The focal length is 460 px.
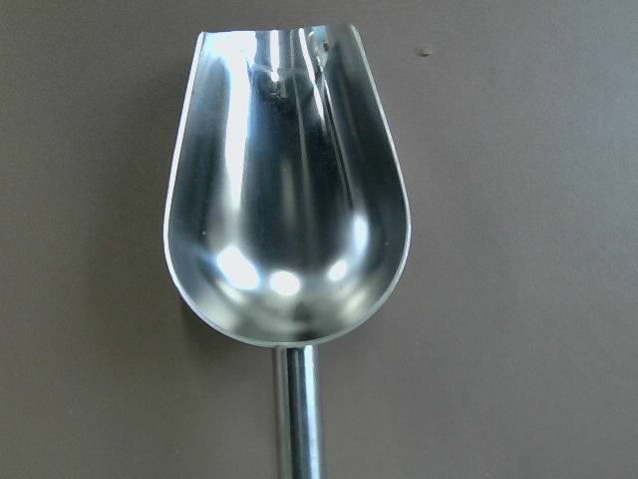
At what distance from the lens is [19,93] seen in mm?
225

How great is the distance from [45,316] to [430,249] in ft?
0.62

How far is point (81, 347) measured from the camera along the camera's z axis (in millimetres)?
224

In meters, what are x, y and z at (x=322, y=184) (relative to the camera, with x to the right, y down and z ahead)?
(0.001, -0.025, 0.214)

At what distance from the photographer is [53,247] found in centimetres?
22.4

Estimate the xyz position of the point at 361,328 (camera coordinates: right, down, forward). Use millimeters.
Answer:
(20, 44, 222)

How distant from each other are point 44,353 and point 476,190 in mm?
224

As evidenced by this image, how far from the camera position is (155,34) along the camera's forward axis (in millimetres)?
224

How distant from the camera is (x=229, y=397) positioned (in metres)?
0.22

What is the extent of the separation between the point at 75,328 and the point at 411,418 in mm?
168

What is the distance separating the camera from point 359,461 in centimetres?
22.2

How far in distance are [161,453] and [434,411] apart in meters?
0.13

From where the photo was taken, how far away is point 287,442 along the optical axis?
0.22 meters

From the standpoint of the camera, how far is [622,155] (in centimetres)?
22.1

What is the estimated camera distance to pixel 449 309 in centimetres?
22.1

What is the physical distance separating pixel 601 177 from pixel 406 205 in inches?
4.08

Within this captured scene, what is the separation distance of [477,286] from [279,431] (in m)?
0.12

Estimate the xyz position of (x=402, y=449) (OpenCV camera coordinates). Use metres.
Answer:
(0.039, 0.102, 0.221)
